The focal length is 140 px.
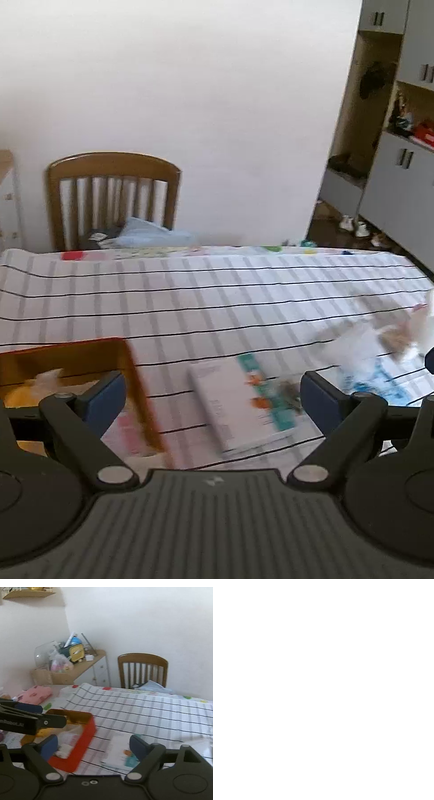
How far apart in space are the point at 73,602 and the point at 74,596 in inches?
2.59

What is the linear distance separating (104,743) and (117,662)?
1.03 m

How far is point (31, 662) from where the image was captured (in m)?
0.89

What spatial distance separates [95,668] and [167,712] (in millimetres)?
743

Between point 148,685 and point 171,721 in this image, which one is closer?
point 171,721

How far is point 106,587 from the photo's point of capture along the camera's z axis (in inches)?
37.68

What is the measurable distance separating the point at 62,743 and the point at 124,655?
1.00 metres

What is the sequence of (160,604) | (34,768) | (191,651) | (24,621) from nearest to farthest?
(34,768), (24,621), (160,604), (191,651)

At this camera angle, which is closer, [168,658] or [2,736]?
[2,736]

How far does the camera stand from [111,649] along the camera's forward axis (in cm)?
126.6

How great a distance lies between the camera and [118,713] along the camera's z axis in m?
0.51

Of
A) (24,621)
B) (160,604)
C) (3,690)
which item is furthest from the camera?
(160,604)

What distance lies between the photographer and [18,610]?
69.4 centimetres

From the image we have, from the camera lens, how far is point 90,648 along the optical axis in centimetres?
122.5

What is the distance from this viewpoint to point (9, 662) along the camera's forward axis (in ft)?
2.34

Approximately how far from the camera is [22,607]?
71.9cm

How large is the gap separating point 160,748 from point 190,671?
1271 millimetres

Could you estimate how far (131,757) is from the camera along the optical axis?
1.032 feet

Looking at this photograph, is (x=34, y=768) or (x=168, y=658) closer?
(x=34, y=768)

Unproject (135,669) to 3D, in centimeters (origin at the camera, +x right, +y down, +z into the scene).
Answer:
(26.0, -21.7, 123.4)

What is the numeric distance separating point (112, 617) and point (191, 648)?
74.5 cm

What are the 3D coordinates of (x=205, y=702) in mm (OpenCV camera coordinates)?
(443, 27, 497)

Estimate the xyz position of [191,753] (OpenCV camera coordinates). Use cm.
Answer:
(5.9, 3.9, 7.4)
